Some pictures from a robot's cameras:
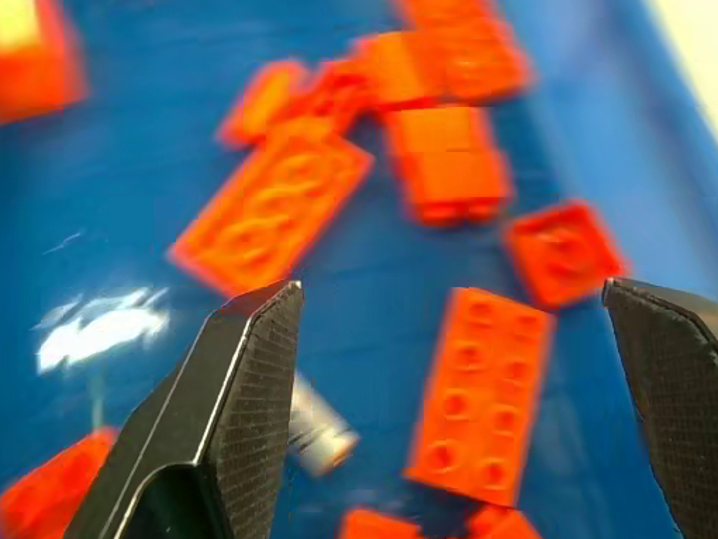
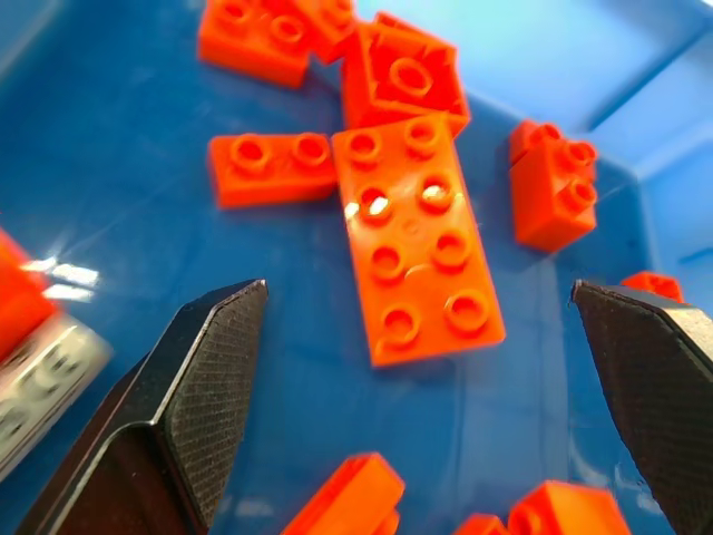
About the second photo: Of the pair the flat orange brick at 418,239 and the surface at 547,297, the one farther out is the surface at 547,297.
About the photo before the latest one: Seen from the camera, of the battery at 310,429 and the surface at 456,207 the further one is the surface at 456,207.
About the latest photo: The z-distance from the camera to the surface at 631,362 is 0.077 metres.
